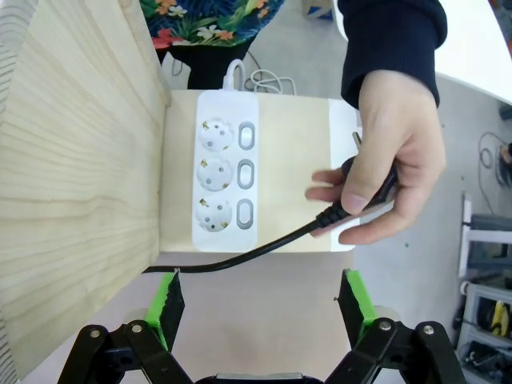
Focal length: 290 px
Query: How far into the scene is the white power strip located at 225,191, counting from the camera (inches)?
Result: 12.0 in
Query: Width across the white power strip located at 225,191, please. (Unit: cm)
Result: 6.7 cm
